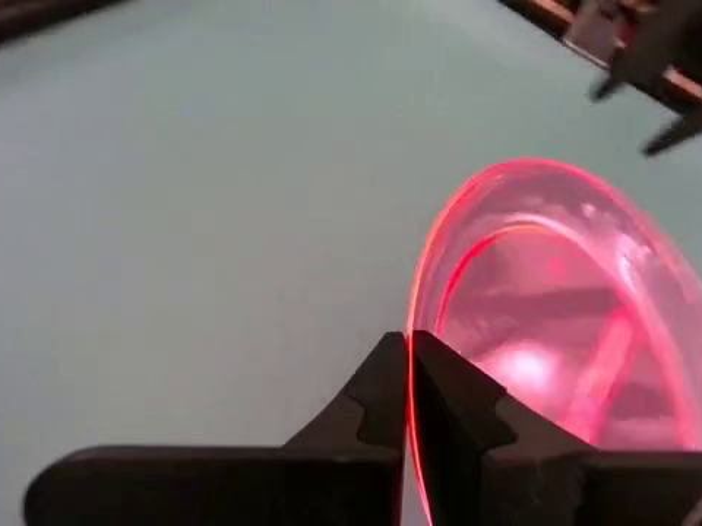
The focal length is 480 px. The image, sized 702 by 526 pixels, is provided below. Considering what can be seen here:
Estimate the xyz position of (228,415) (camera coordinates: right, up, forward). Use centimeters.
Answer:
(-4.9, -6.1, 19.0)

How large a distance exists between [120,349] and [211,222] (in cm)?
7.7

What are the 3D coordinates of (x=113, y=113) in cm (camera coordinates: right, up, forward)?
(-13.1, 8.3, 26.3)

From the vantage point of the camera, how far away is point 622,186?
0.38m

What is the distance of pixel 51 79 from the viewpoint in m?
0.26

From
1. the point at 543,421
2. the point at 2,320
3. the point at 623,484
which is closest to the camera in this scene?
the point at 623,484

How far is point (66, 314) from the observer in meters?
0.19

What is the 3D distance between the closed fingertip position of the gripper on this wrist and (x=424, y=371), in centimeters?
2.6

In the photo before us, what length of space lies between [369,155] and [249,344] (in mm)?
153

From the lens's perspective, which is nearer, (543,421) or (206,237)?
(543,421)

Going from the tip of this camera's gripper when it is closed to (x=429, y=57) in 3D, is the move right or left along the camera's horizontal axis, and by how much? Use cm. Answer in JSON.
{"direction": "right", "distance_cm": 5.5}

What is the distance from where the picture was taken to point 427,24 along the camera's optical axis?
1.446ft

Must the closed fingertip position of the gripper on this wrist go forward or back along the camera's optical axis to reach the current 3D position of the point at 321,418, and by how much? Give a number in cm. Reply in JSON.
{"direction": "back", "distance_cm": 4.3}

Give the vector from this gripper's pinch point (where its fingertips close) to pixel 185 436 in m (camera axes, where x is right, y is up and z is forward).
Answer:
(-0.075, -0.046, 0.072)

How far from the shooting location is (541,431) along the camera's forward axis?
6.1cm

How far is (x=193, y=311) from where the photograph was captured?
0.21 metres

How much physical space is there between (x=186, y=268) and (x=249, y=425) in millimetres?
79

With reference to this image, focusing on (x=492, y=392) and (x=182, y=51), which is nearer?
(x=492, y=392)

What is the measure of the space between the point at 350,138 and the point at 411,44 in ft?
0.50

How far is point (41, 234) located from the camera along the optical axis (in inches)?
8.28

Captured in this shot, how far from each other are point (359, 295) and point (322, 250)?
32 mm

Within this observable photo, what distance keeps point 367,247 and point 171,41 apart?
195mm

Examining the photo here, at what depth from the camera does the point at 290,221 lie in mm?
256

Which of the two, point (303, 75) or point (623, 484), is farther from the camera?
point (303, 75)

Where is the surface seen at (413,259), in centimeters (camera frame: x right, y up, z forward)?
(3.5, 0.2, 26.7)

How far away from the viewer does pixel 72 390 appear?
0.18 metres

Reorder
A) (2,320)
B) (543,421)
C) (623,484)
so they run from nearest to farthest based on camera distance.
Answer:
(623,484) < (543,421) < (2,320)
